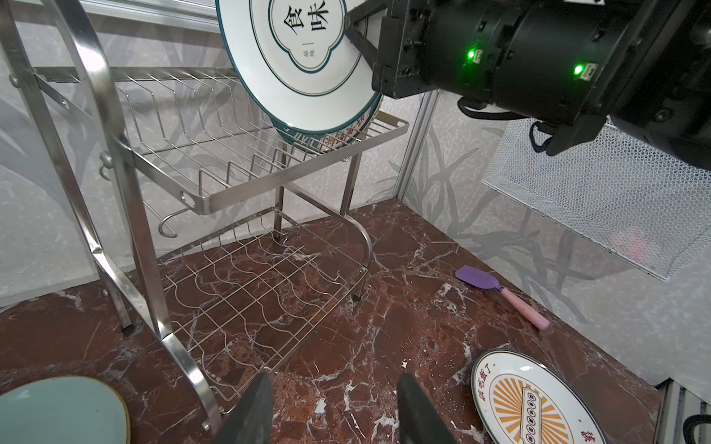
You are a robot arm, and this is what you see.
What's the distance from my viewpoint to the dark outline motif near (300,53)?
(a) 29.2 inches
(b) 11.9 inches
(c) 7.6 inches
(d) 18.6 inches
(b)
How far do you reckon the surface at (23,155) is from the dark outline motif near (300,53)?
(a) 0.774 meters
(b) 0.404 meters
(b)
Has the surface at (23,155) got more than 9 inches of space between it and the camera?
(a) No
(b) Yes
(b)
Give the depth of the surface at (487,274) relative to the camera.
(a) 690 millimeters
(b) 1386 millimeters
(a)
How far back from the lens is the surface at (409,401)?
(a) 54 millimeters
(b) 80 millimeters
(b)
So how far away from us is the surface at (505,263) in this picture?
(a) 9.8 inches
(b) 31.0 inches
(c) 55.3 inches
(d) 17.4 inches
(b)
